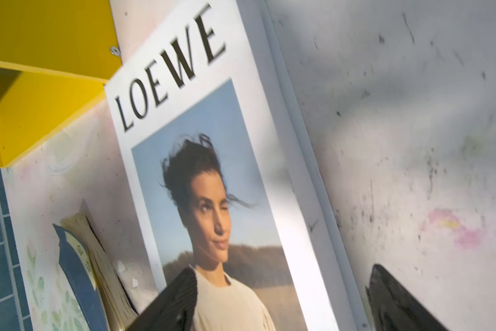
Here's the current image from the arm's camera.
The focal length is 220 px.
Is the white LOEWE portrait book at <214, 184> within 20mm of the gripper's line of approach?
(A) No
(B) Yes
A
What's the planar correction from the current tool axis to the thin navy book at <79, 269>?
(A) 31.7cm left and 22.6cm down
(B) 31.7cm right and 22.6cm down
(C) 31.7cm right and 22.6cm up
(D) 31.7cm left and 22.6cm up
A
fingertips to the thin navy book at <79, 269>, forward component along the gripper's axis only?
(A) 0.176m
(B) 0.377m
A
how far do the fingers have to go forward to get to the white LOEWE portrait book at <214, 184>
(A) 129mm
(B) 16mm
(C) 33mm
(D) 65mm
D
